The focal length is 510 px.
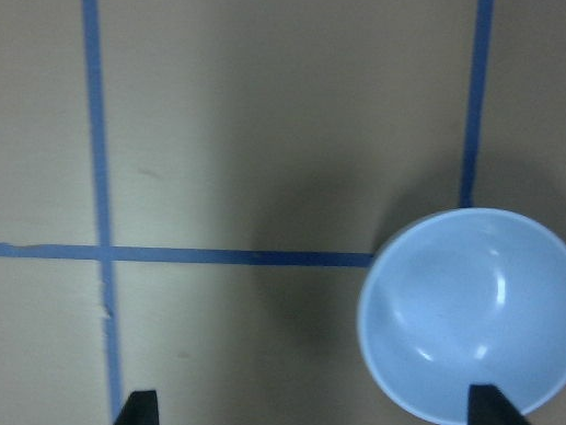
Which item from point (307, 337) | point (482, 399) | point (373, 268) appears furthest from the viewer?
point (307, 337)

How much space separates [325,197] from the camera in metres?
0.38

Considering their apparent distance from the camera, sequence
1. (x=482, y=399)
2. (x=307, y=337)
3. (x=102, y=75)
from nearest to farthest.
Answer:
(x=482, y=399), (x=102, y=75), (x=307, y=337)

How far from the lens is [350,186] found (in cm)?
38.0

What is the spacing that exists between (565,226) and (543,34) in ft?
0.47

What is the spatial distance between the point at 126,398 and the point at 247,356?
0.11 meters

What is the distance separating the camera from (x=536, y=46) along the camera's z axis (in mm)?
361

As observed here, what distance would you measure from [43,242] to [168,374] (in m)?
0.14

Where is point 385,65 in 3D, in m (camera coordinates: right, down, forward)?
(0.073, -0.105, 0.362)

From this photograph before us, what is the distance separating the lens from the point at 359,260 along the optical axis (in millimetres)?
393

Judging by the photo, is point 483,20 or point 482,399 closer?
point 482,399

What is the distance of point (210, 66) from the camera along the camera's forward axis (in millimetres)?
359

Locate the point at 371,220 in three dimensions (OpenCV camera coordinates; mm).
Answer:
(68, 6, 388)

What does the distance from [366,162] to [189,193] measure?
133mm

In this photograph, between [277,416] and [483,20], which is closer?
[483,20]

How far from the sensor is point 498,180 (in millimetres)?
384

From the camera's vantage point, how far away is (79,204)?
379 mm

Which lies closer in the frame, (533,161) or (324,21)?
(324,21)

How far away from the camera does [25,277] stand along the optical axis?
0.39 metres

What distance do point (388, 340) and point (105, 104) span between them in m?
0.27

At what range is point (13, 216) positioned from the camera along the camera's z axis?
1.246 ft

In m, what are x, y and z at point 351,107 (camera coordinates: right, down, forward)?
(0.050, -0.076, 0.367)

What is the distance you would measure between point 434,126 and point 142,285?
0.25 meters
